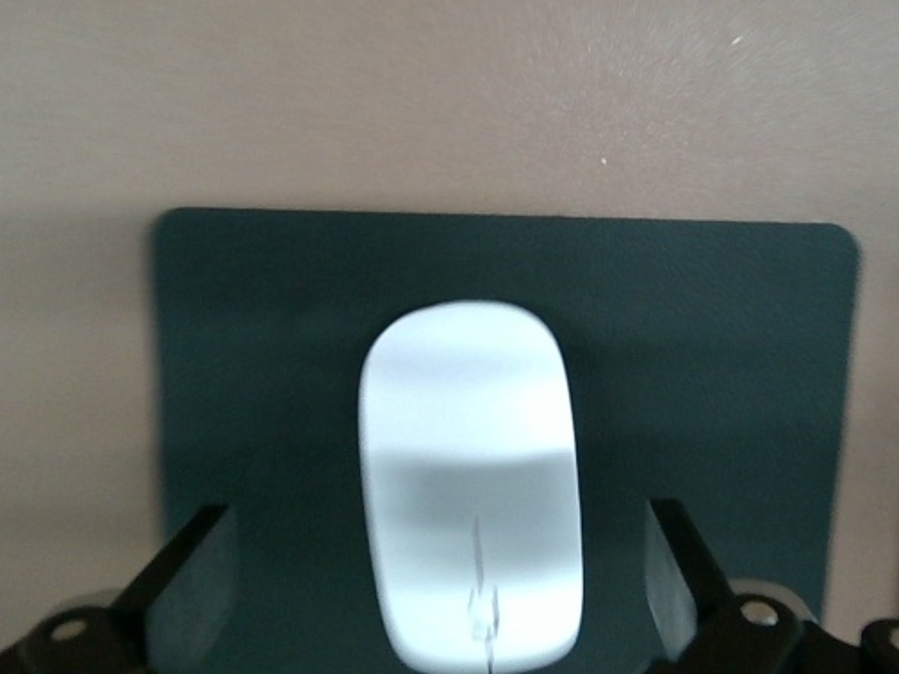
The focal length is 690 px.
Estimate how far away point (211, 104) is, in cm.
19.0
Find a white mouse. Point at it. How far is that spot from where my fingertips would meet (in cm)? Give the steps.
Where the fingertips would meet: at (445, 515), depth ~ 16.4 cm
White mouse: at (470, 473), depth ~ 18.9 cm
Ahead = object depth - fingertip depth = 18.9 - 16.4 = 2.5 cm
Right of the fingertips ~ 0.5 cm
Down from the fingertips ~ -0.2 cm
Total distance = sqrt(ahead**2 + right**2 + down**2) = sqrt(2.5**2 + 0.5**2 + (-0.2)**2) = 2.6 cm
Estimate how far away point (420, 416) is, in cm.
18.9
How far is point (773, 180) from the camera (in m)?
0.194
